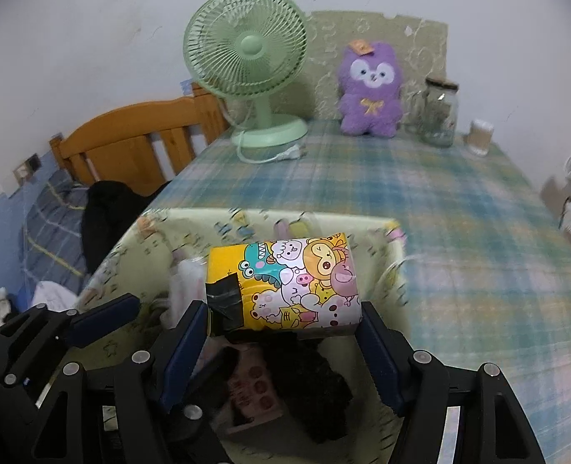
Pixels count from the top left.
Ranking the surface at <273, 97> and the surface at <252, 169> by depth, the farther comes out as the surface at <273, 97>.
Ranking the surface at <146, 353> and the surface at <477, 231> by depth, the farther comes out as the surface at <477, 231>.
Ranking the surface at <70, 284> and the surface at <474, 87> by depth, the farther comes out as the surface at <70, 284>.
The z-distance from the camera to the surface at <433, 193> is 331 mm.
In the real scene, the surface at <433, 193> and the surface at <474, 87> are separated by 390 mm, point to point.
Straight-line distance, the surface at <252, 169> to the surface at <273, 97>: 284 mm.
